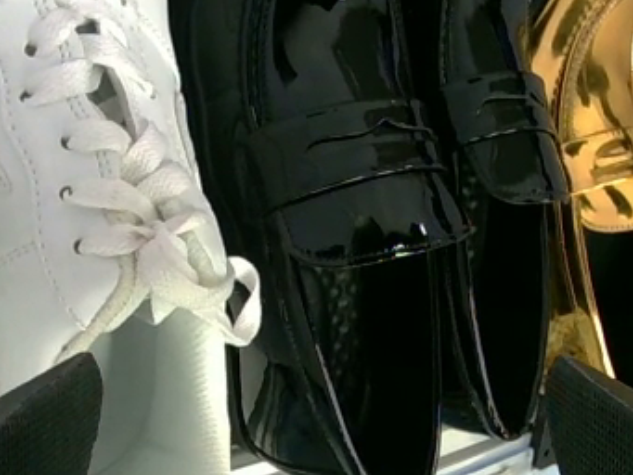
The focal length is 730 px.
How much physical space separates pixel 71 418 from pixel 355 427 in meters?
0.23

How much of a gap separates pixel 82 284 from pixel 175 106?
0.246 feet

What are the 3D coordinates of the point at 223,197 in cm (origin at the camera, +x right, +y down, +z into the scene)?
(-3.4, -1.4, 27.2)

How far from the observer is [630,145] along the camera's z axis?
0.41 m

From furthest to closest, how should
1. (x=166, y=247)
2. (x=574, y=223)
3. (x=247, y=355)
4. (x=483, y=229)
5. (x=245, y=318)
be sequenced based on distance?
(x=574, y=223)
(x=483, y=229)
(x=247, y=355)
(x=245, y=318)
(x=166, y=247)

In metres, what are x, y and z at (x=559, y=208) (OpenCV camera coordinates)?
(0.133, -0.015, 0.396)

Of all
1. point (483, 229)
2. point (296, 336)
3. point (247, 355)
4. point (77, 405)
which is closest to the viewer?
point (77, 405)

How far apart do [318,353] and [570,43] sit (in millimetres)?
236

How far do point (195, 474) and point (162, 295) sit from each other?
8.0 centimetres

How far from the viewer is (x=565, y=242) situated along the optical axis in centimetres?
39.7

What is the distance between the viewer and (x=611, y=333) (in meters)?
0.43

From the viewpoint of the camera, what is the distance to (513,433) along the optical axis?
33.0 centimetres

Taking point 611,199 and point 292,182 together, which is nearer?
point 292,182

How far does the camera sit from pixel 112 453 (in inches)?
9.96

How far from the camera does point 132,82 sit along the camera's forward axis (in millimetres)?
199

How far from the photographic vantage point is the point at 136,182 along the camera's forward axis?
18.8 centimetres

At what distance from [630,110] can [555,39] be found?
0.07m

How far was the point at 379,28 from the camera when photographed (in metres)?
0.28

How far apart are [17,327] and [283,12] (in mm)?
145

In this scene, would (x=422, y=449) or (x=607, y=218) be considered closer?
(x=422, y=449)

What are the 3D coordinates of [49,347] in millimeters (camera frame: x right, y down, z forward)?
(-68, 28, 185)

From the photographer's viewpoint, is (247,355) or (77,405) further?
(247,355)

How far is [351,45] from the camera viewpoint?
27.4 centimetres
